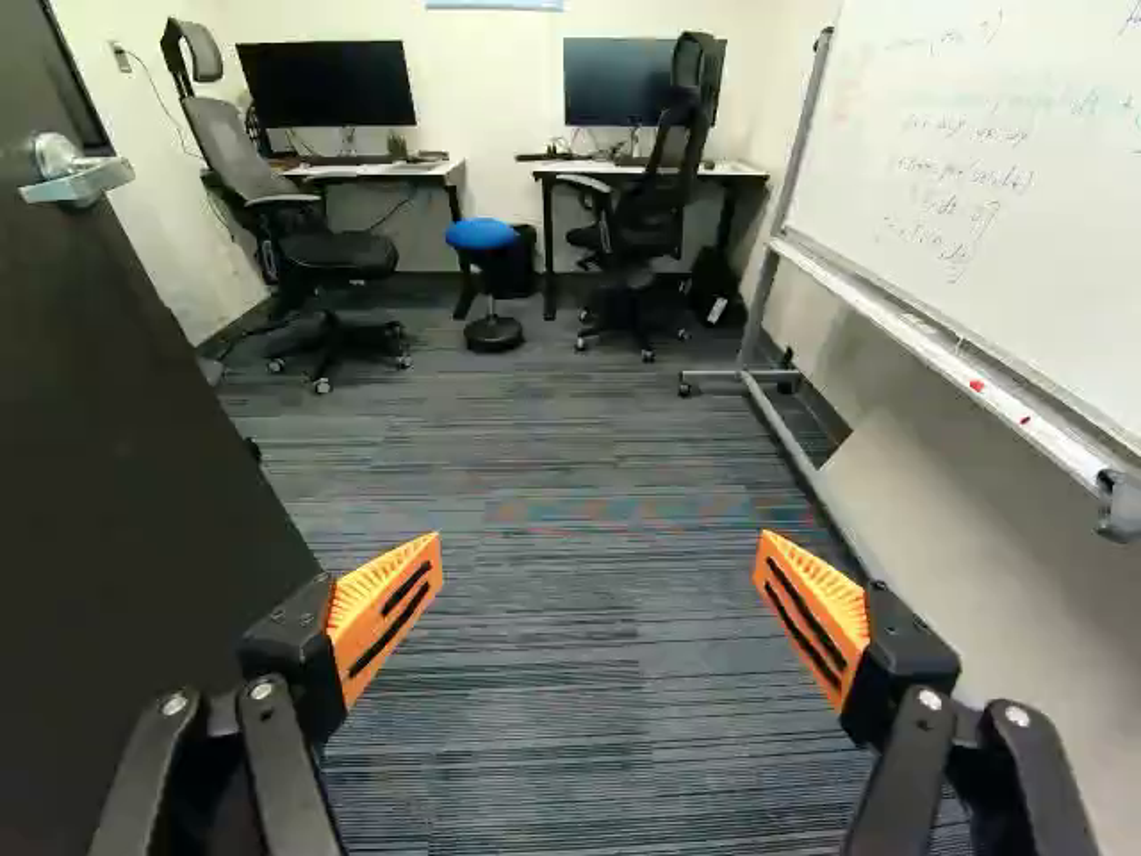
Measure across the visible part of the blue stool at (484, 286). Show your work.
True size ≈ 61.2 cm
Edge pixels: (482, 218), (487, 351)
Size in pixels = √((487 - 482)² + (351 - 218)²) = 133 px
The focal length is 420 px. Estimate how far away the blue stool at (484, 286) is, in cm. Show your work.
Distance from the camera = focal length · true size / size in pixels = 420 · 61.2 / 133 = 193.3 cm
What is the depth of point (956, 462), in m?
0.983
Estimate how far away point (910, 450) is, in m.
1.122
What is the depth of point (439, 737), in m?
0.895
